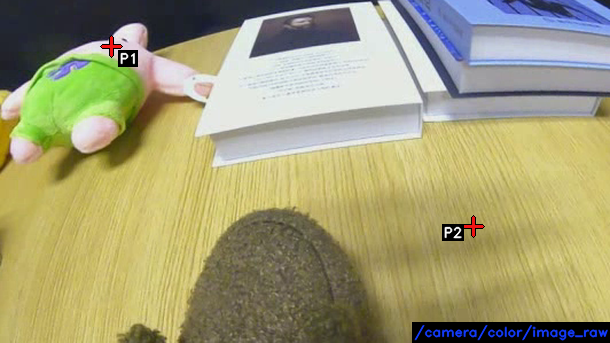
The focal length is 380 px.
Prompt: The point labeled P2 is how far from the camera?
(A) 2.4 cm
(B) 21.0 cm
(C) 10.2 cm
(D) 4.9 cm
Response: (B) 21.0 cm

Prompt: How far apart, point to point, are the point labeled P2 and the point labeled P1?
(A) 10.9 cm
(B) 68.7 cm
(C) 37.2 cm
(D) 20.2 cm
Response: (C) 37.2 cm

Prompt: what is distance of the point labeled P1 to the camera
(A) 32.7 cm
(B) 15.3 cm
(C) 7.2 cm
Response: (A) 32.7 cm

